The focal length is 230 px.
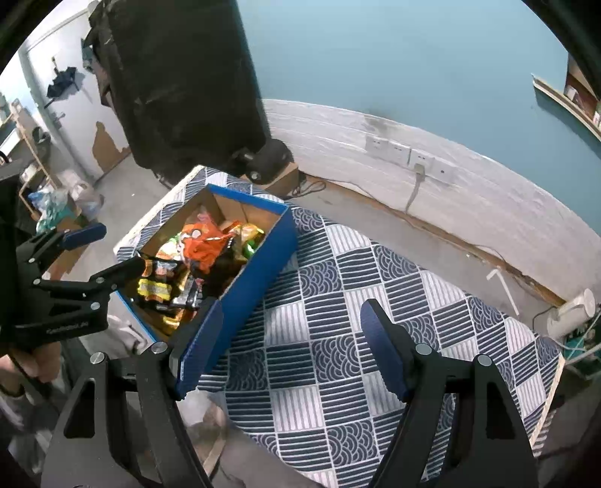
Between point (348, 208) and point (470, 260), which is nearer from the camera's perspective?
point (470, 260)

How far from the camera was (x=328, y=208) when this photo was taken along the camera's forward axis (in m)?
1.04

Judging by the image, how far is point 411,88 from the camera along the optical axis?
51.6 cm

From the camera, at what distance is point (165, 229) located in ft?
1.42

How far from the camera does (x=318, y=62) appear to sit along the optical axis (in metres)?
0.63

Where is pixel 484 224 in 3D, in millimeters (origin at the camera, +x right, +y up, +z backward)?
(728, 70, -645)

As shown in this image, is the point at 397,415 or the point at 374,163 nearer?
the point at 397,415

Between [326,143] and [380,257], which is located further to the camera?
[326,143]

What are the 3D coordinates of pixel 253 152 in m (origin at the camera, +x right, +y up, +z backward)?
(-0.174, 0.415, -1.008)

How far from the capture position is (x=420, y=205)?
0.82 m

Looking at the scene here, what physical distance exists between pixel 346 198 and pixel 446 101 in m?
0.64

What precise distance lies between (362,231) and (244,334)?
70.5 centimetres

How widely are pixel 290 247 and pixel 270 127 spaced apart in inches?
32.79

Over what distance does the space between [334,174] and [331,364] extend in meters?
0.87

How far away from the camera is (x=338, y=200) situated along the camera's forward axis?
104.9cm

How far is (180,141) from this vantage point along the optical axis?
0.76 metres

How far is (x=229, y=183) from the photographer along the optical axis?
621mm

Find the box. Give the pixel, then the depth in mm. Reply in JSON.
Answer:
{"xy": [262, 259], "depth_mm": 366}
